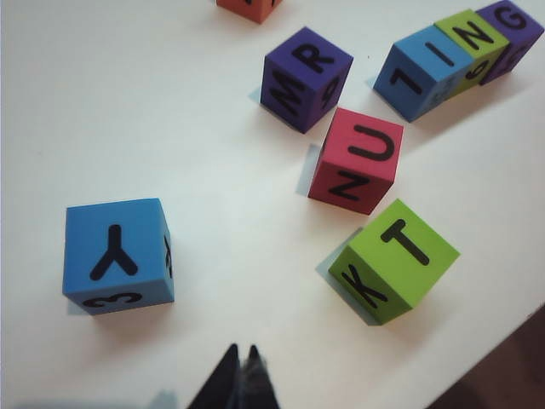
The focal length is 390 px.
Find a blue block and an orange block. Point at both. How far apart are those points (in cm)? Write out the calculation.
Blue block: at (117, 262), depth ≈ 20.8 cm
Orange block: at (260, 13), depth ≈ 37.5 cm
Gap across the image ≈ 22.6 cm
Depth gap = 37.5 - 20.8 = 16.7 cm
Total distance = √(gap across the image² + depth gap²) = √(22.6² + 16.7²) = 28.1 cm
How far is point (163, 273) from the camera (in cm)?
20.9
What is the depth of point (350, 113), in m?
0.280
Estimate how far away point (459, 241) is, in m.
0.298
